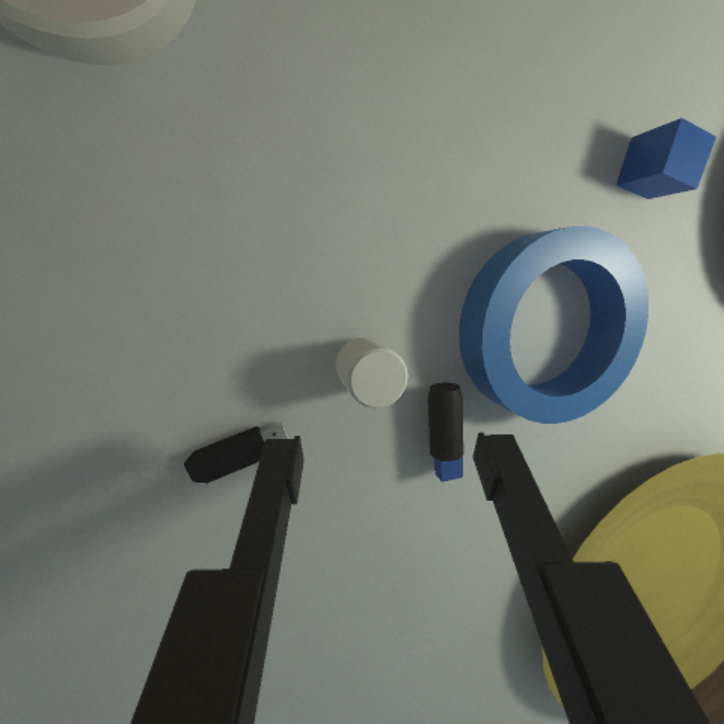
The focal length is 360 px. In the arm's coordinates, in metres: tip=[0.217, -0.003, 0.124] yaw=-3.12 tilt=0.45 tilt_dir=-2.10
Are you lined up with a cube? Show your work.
Cube: at (665, 160)
Spot straight below the gripper: (358, 404)
Offset right in the picture ~ 0.160 m
Offset up in the picture ~ 0.126 m
Picture right, in the arm's axes = (cos(yaw), sin(yaw)) = (cos(-3.12), sin(-3.12)) = (-1.000, -0.022)
Picture up, in the arm's axes = (-sin(yaw), cos(yaw)) = (0.022, -1.000)
Move = offset right * picture right + offset up * picture up = 0.160 * (-1.000, -0.022) + 0.126 * (0.022, -1.000) = (-0.157, -0.130) m
Goal = tip + move = (0.217, -0.003) + (-0.157, -0.130) = (0.060, -0.133) m
Distance to move = sqrt((-0.157)**2 + (-0.130)**2) = 0.204 m
Lined up (within 0.02 m)? 0.204 >= 0.02, so no
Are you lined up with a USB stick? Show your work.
USB stick: at (231, 453)
Spot straight below the gripper: (358, 404)
Offset right in the picture ~ -0.068 m
Offset up in the picture ~ -0.016 m
Picture right, in the arm's axes = (cos(yaw), sin(yaw)) = (cos(-3.12), sin(-3.12)) = (-1.000, -0.022)
Picture up, in the arm's axes = (-sin(yaw), cos(yaw)) = (0.022, -1.000)
Move = offset right * picture right + offset up * picture up = -0.068 * (-1.000, -0.022) + (-0.016) * (0.022, -1.000) = (0.068, 0.017) m
Goal = tip + move = (0.217, -0.003) + (0.068, 0.017) = (0.285, 0.014) m
Distance to move = sqrt(0.068**2 + 0.017**2) = 0.070 m
Lined up (within 0.02 m)? 0.070 >= 0.02, so no
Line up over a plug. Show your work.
Plug: at (445, 430)
Spot straight below the gripper: (358, 404)
Offset right in the picture ~ 0.045 m
Offset up in the picture ~ -0.014 m
Picture right, in the arm's axes = (cos(yaw), sin(yaw)) = (cos(-3.12), sin(-3.12)) = (-1.000, -0.022)
Picture up, in the arm's axes = (-sin(yaw), cos(yaw)) = (0.022, -1.000)
Move = offset right * picture right + offset up * picture up = 0.045 * (-1.000, -0.022) + (-0.014) * (0.022, -1.000) = (-0.045, 0.013) m
Goal = tip + move = (0.217, -0.003) + (-0.045, 0.013) = (0.172, 0.010) m
Distance to move = sqrt((-0.045)**2 + 0.013**2) = 0.047 m
Lined up already (within 0.02 m)? 0.047 >= 0.02, so no
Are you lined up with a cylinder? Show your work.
Cylinder: at (371, 373)
Spot straight below the gripper: (358, 404)
Offset right in the picture ~ -0.001 m
Offset up in the picture ~ 0.027 m
Picture right, in the arm's axes = (cos(yaw), sin(yaw)) = (cos(-3.12), sin(-3.12)) = (-1.000, -0.022)
Picture up, in the arm's axes = (-sin(yaw), cos(yaw)) = (0.022, -1.000)
Move = offset right * picture right + offset up * picture up = -0.001 * (-1.000, -0.022) + 0.027 * (0.022, -1.000) = (0.002, -0.027) m
Goal = tip + move = (0.217, -0.003) + (0.002, -0.027) = (0.219, -0.030) m
Distance to move = sqrt(0.002**2 + (-0.027)**2) = 0.027 m
Lined up (within 0.02 m)? 0.027 >= 0.02, so no
